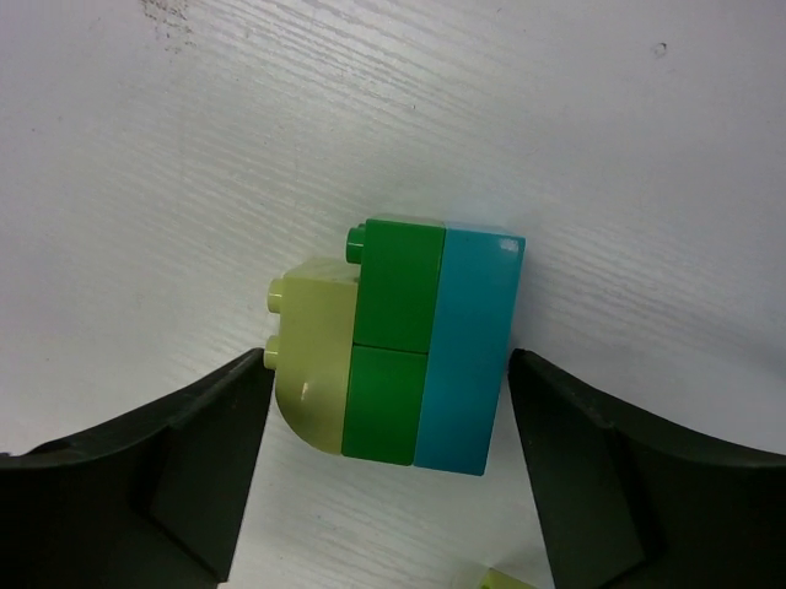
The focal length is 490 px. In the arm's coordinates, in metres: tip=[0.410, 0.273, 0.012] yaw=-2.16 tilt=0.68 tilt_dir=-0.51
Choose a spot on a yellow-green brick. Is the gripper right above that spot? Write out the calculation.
Yellow-green brick: pixel (315, 297)
Spot straight below the gripper: (388, 360)
Gap right in the image ≈ -0.017 m
Gap up in the image ≈ 0.025 m
Image right, in the arm's axes = (cos(yaw), sin(yaw)) = (cos(-2.16), sin(-2.16)) = (-0.556, -0.831)
Image up, in the arm's axes = (-sin(yaw), cos(yaw)) = (0.831, -0.556)
Move = gap right * image right + gap up * image up = -0.017 * (-0.556, -0.831) + 0.025 * (0.831, -0.556) = (0.030, 0.000) m
Target = tip + move = (0.410, 0.273) + (0.030, 0.000) = (0.440, 0.273) m
Distance to move = sqrt(0.030^2 + 0.000^2) = 0.030 m
Lined up (within 0.02 m)? 0.030 >= 0.02, so no
